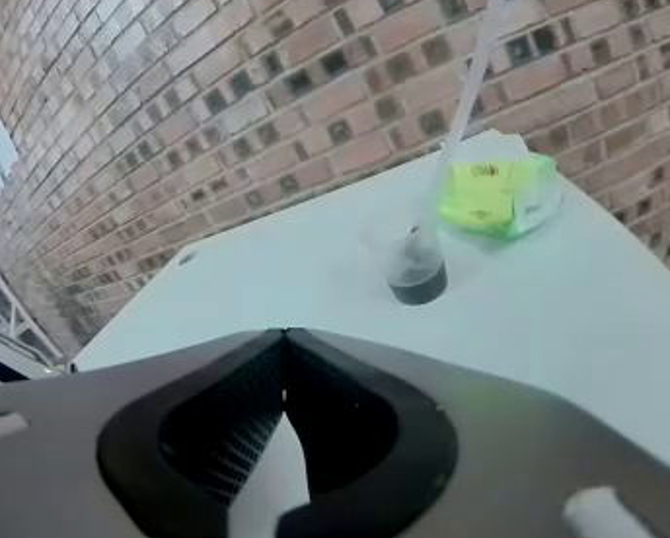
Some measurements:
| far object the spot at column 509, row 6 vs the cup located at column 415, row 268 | spot at column 509, row 6 |
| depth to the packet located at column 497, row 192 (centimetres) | 27.2 |
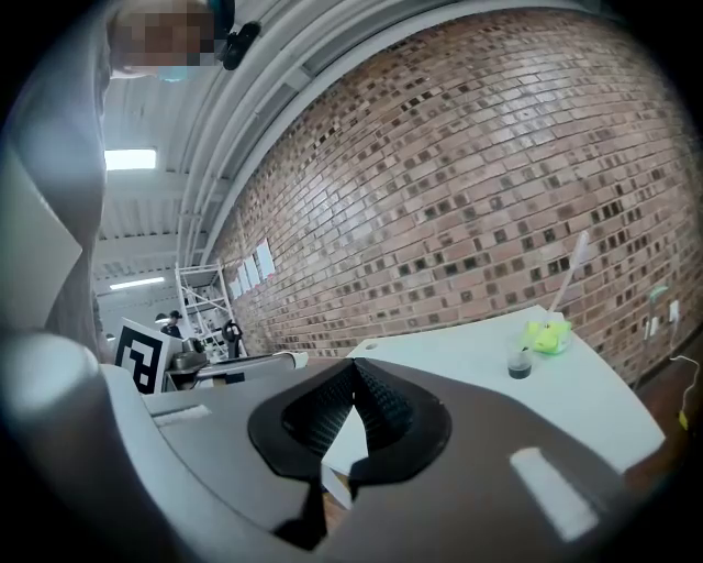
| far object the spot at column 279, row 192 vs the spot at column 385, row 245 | spot at column 279, row 192 |
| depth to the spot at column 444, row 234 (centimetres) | 59.1 |
